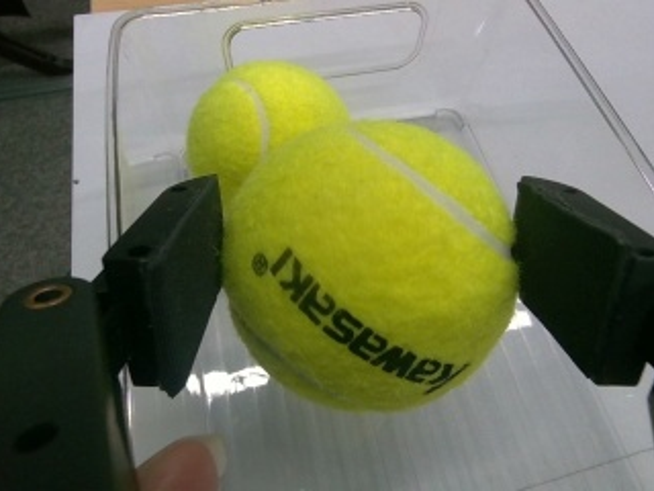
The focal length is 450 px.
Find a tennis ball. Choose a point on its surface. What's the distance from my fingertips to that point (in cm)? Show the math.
Where the fingertips would meet: pixel (358, 226), depth ~ 10.8 cm
Tennis ball: pixel (370, 269), depth ~ 8.5 cm
Forward = object depth - fingertip depth = 8.5 - 10.8 = -2.3 cm
Right of the fingertips ~ 0.1 cm
Down from the fingertips ~ 0.9 cm
Straight-line distance = sqrt(forward**2 + right**2 + down**2) = sqrt((-2.3)**2 + 0.1**2 + 0.9**2) = 2.5 cm
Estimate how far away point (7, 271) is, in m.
0.900
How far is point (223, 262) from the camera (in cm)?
10.5
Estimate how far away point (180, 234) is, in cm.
8.3
